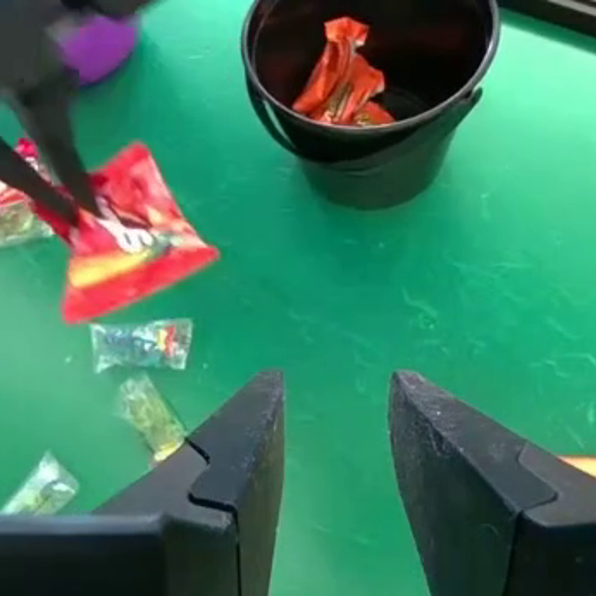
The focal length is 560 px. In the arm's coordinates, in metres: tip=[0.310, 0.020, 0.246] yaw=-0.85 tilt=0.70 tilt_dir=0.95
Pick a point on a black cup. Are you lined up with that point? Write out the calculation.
Black cup: at (372, 78)
Spot straight below the gripper: (392, 465)
Gap right in the picture ≈ 0.001 m
Gap up in the picture ≈ 0.271 m
Picture right, in the arm's axes = (cos(yaw), sin(yaw)) = (cos(-0.85), sin(-0.85)) = (0.660, -0.751)
Picture up, in the arm's axes = (-sin(yaw), cos(yaw)) = (0.751, 0.660)
Move = gap right × picture right + gap up × picture up = 0.001 × (0.660, -0.751) + 0.271 × (0.751, 0.660) = (0.204, 0.178) m
Target = tip + move = (0.310, 0.020) + (0.204, 0.178) = (0.514, 0.198) m
Length of the move = √(0.204² + 0.178²) = 0.271 m
Lined up (within 0.02 m)? 0.271 ≥ 0.02, so no
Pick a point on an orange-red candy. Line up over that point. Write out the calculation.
Orange-red candy: at (336, 73)
Spot straight below the gripper: (392, 465)
Gap right in the picture ≈ -0.023 m
Gap up in the picture ≈ 0.260 m
Picture right, in the arm's axes = (cos(yaw), sin(yaw)) = (cos(-0.85), sin(-0.85)) = (0.660, -0.751)
Picture up, in the arm's axes = (-sin(yaw), cos(yaw)) = (0.751, 0.660)
Move = gap right × picture right + gap up × picture up = -0.023 × (0.660, -0.751) + 0.260 × (0.751, 0.660) = (0.180, 0.189) m
Target = tip + move = (0.310, 0.020) + (0.180, 0.189) = (0.490, 0.209) m
Length of the move = √(0.180² + 0.189²) = 0.261 m
Lined up to begin with (within 0.02 m)? 0.261 ≥ 0.02, so no
